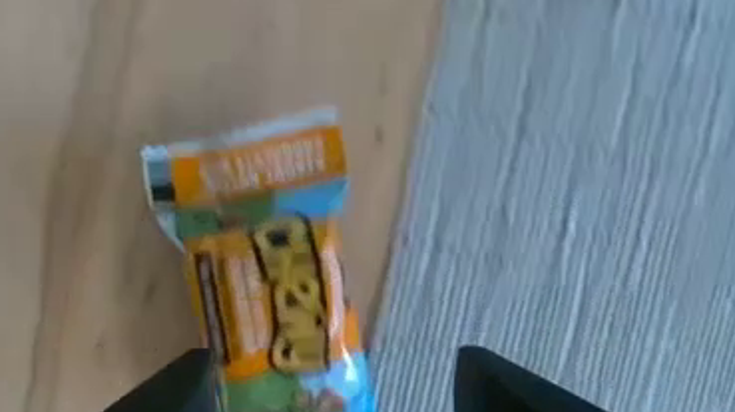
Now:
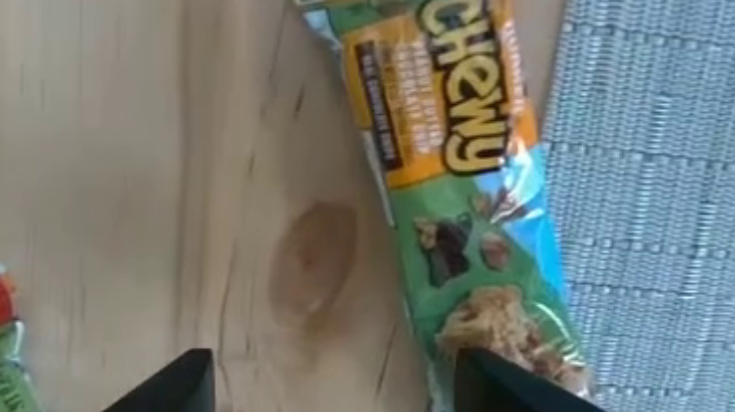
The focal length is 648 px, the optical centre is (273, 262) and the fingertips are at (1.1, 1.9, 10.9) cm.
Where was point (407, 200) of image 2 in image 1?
[235, 392]
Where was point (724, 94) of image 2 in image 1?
[536, 312]
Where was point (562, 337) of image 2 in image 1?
out of view
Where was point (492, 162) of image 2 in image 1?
[314, 363]
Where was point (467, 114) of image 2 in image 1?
[291, 320]
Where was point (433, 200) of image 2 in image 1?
[258, 394]
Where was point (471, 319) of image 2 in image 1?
out of view
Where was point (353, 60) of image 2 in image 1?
[192, 265]
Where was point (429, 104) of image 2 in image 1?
[257, 310]
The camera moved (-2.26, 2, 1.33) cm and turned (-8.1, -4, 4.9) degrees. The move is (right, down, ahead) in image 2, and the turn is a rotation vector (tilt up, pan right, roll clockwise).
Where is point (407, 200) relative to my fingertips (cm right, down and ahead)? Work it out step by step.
In image 1: (235, 392)
Lens distortion: small
Without the rotation = (235, 392) rotated by (8.1, 4, -4.9) degrees = (288, 299)
Shift in x = 288 - 407 = -119 px
Pixels from centre = 288 - 273 = 15 px
Depth = (focal length * move right - pixels from centre * move ahead) / shift = (648 * (-2.26) - 15 * 1.33) / (-119) = (-1464.48 - 19.95) / (-119) = -1484.43 / (-119) = 12.5 cm
Right of the camera = (x - centre x) * depth / focal length = (407 - 273) * 12.5 / 648 = 2.6 cm
Down from the camera = (y - centre y) * depth / focal length = (200 - 262) * 12.5 / 648 = -1.2 cm
From the fingertips = (right, down, depth) - fingertips = (2.6, -1.2, 12.5) - (1.1, 1.9, 10.9) = (1.5, -3.1, 1.6) cm
If I closed now, would that point be between the fingertips? no
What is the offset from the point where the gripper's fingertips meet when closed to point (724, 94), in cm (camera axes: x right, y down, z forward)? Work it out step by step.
In image 1: (536, 312)
Lens distortion: small
Without the rotation = (536, 312) rotated by (8.1, 4, -4.9) degrees = (590, 195)
Shift in x = 590 - 724 = -134 px
Pixels from centre = 590 - 273 = 317 px
Depth = (focal length * move right - pixels from centre * move ahead) / shift = (648 * (-2.26) - 317 * 1.33) / (-134) = (-1464.48 - 421.61) / (-134) = -1886.09 / (-134) = 14.1 cm
Right of the camera = (x - centre x) * depth / focal length = (724 - 273) * 14.1 / 648 = 9.8 cm
Down from the camera = (y - centre y) * depth / focal length = (94 - 262) * 14.1 / 648 = -3.7 cm
From the fingertips = (right, down, depth) - fingertips = (9.8, -3.7, 14.1) - (1.1, 1.9, 10.9) = (8.7, -5.6, 3.2) cm
If I closed now, would that point be between the fingertips? no
